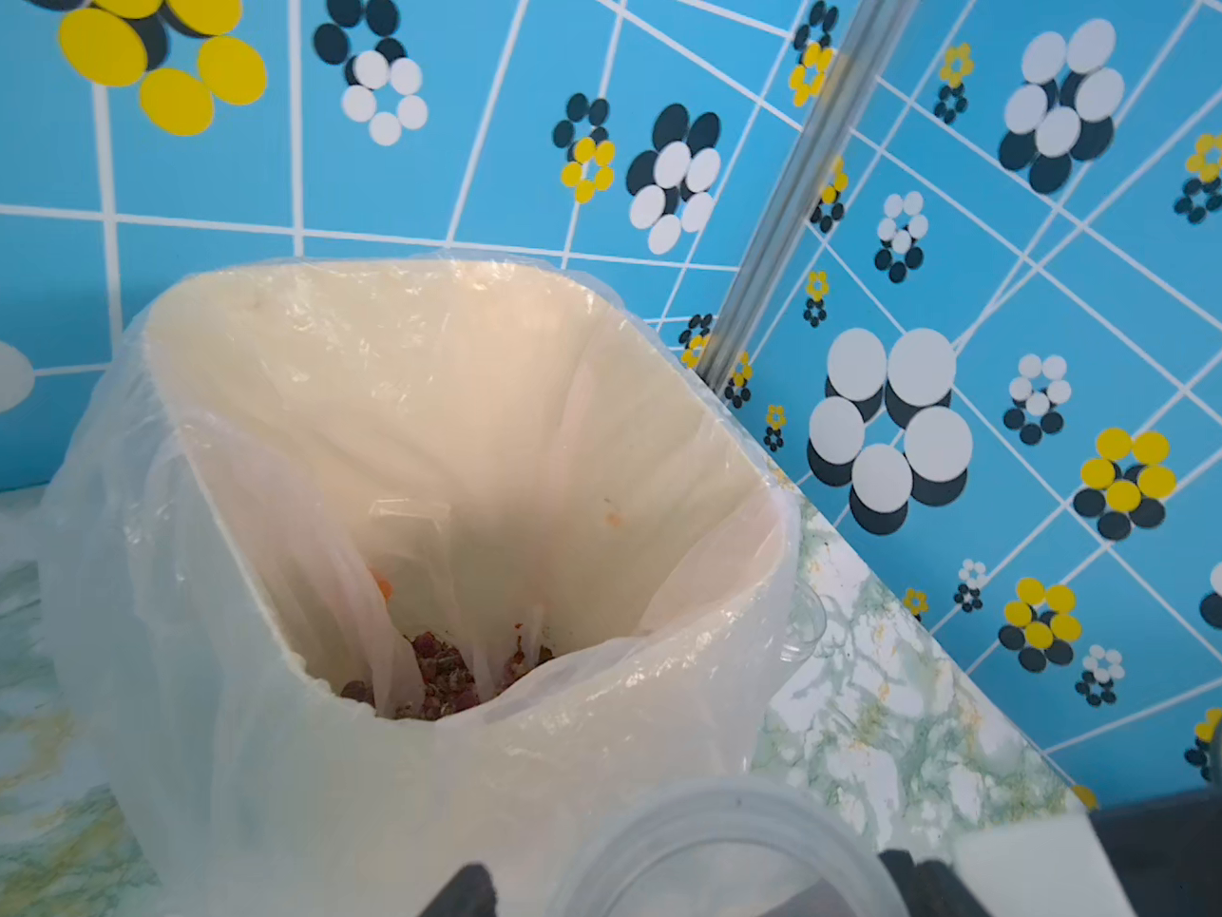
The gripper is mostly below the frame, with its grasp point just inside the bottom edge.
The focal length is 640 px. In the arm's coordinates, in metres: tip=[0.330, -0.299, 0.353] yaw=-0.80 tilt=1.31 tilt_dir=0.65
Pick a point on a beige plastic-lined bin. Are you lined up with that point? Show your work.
Beige plastic-lined bin: pixel (774, 554)
Where the gripper would land, going straight down: below the image
Offset right in the image ≈ 0.068 m
Offset up in the image ≈ 0.157 m
Image right, in the arm's axes = (cos(yaw), sin(yaw)) = (cos(-0.80), sin(-0.80)) = (0.697, -0.717)
Image up, in the arm's axes = (-sin(yaw), cos(yaw)) = (0.717, 0.697)
Move = offset right × image right + offset up × image up = 0.068 × (0.697, -0.717) + 0.157 × (0.717, 0.697) = (0.160, 0.061) m
New position = tip + move = (0.330, -0.299) + (0.160, 0.061) = (0.490, -0.238) m
Length of the move = √(0.160² + 0.061²) = 0.171 m
Lined up (within 0.02 m)? 0.171 ≥ 0.02, so no
